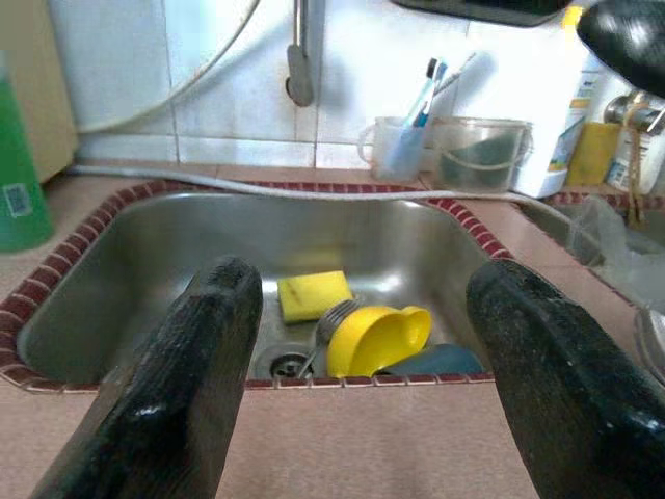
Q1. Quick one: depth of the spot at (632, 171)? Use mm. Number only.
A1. 601

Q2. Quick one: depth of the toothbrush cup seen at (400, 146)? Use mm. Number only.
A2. 540

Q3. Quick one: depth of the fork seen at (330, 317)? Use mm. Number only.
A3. 436

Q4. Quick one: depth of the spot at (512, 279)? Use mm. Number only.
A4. 89

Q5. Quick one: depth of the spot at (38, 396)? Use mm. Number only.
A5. 222

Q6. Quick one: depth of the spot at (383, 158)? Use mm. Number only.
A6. 553

